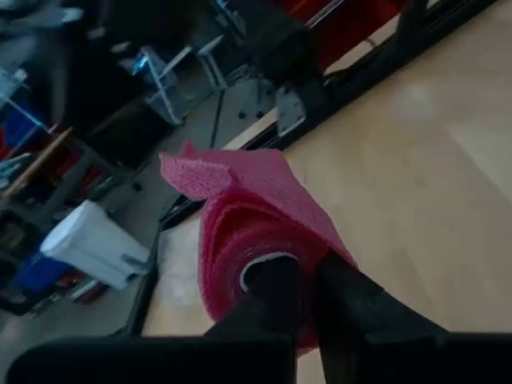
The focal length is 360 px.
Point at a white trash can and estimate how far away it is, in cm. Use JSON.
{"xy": [88, 242], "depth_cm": 239.7}
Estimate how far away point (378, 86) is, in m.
0.520
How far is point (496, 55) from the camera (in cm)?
39.4
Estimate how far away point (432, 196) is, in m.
0.327
